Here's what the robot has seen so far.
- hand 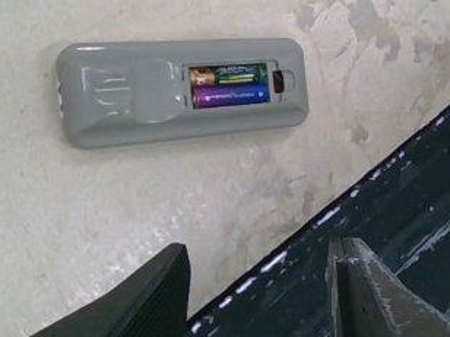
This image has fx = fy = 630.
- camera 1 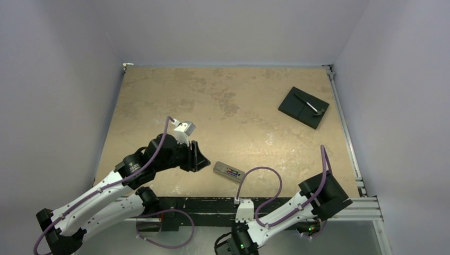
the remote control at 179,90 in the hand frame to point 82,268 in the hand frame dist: 9.6 centimeters.
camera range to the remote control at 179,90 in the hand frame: 30.7 centimeters.
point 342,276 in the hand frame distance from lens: 12.4 centimeters.
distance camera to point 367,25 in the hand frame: 39.1 centimeters.
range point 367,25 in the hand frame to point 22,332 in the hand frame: 26.2 centimeters.
